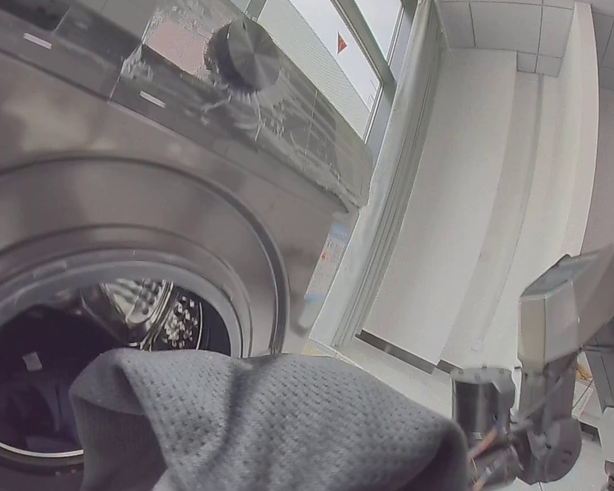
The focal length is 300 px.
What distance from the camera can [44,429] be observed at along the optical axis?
0.850 feet

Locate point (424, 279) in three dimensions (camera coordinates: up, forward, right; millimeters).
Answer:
(-281, 2413, 962)

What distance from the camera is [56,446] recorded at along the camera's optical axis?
0.255 m

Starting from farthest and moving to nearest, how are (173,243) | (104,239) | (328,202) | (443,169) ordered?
(443,169), (328,202), (173,243), (104,239)

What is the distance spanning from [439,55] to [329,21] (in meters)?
1.500

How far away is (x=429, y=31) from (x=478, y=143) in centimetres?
99.3

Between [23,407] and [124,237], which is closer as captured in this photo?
[124,237]

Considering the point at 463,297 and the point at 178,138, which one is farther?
the point at 463,297

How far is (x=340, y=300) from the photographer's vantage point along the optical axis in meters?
2.011

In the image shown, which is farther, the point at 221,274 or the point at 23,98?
the point at 221,274

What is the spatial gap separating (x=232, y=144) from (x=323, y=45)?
1.585 meters

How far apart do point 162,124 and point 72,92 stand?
0.063 metres

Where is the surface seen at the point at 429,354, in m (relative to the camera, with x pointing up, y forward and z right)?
(-0.879, 2.322, 1.000)

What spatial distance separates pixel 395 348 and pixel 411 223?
1.045m

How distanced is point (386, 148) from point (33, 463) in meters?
2.200

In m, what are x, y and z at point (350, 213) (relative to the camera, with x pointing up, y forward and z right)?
(0.045, 0.436, 0.063)

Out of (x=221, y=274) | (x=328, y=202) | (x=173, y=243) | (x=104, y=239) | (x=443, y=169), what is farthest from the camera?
(x=443, y=169)

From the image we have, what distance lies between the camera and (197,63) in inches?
6.73

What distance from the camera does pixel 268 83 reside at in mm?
214

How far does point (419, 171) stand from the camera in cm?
250.3

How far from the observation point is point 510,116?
2190mm

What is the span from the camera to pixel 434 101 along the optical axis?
2464 mm

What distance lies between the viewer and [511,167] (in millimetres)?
2199
